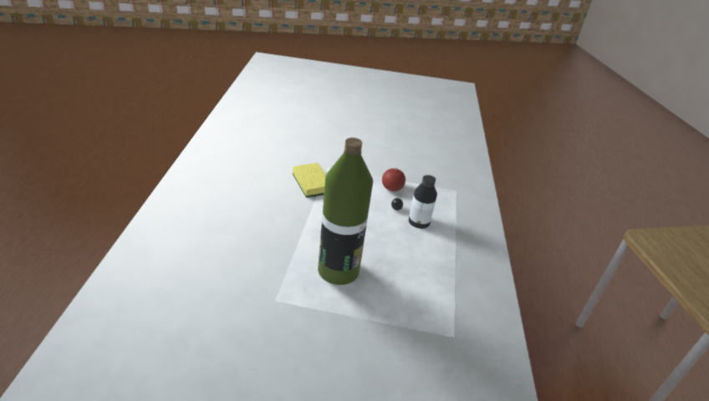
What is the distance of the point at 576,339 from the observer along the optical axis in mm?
1863

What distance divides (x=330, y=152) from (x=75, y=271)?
1144 mm

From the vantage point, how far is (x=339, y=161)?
34.89 inches

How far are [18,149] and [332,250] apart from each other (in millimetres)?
2199

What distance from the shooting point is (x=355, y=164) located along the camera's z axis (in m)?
0.875

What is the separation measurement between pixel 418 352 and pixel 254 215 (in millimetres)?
495

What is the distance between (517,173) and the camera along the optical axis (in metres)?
2.746

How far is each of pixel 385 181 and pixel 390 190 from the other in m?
0.031

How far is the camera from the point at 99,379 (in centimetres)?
80.6

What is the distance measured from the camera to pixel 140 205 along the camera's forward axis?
7.241 ft

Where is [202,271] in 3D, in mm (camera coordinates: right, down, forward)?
(-306, 142, 1014)

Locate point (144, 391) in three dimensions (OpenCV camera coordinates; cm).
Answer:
(-33.3, 30.3, 79.8)

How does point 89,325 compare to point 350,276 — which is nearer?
point 89,325

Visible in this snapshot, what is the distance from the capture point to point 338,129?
1525mm

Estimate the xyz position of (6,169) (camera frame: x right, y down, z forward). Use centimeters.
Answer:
(-160.1, -14.4, 231.5)

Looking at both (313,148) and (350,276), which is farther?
(313,148)

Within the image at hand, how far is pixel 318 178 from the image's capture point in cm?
126.7

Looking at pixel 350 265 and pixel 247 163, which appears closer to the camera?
pixel 350 265

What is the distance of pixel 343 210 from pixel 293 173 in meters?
0.435

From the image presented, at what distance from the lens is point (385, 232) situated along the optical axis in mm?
1166

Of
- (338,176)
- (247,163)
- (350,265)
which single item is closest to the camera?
(338,176)

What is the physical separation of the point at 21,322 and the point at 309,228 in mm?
1187

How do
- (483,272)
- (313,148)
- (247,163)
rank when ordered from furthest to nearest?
(313,148), (247,163), (483,272)
